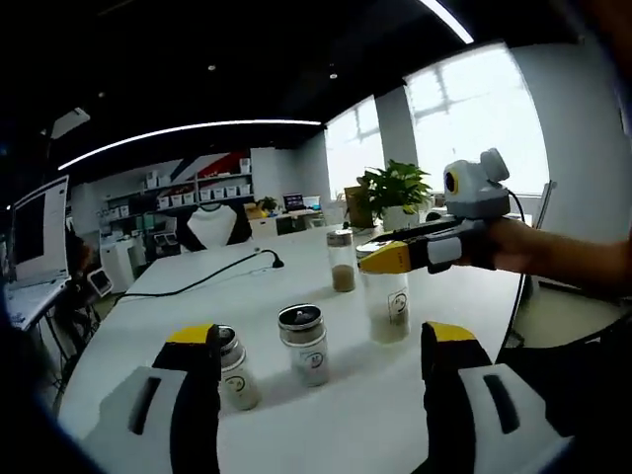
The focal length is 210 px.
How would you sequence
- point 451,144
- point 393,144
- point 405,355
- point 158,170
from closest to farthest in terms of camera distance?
point 405,355 < point 451,144 < point 393,144 < point 158,170

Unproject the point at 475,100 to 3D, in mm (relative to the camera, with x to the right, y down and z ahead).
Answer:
(1725, -1515, 1466)

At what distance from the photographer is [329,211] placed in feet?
6.197

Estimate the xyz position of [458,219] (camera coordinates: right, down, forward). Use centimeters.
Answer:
(16.0, -1.8, 20.5)

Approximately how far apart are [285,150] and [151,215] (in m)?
3.768

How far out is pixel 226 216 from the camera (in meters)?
1.181

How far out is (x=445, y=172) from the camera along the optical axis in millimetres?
202

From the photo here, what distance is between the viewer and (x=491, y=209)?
0.156 m

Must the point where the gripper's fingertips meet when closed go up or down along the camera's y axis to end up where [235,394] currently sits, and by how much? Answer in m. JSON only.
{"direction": "down", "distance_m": 0.098}

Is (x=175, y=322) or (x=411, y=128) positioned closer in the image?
(x=175, y=322)

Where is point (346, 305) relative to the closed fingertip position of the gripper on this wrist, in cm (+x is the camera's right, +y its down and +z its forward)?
(4.6, 7.9, 23.8)

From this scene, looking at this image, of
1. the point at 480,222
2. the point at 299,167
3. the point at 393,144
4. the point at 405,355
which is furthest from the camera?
the point at 299,167

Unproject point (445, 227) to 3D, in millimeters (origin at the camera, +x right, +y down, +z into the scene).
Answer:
(149, -9, 218)

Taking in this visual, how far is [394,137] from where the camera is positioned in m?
2.630

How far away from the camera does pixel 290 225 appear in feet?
13.172

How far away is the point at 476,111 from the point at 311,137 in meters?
3.858

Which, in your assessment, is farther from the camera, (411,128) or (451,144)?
(411,128)

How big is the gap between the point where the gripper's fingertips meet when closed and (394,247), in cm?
9.3

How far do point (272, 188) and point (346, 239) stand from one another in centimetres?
501.9

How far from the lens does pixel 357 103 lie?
308.1 centimetres

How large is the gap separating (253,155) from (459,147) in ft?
15.201

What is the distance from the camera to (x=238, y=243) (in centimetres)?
111.5

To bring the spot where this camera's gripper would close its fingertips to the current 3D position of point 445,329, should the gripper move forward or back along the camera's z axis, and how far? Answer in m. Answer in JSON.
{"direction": "back", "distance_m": 0.038}

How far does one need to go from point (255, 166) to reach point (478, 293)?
17.542 ft

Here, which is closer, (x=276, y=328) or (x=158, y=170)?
(x=276, y=328)

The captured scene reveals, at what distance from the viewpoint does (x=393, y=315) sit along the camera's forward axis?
0.203 m

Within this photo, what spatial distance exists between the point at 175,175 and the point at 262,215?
3138mm
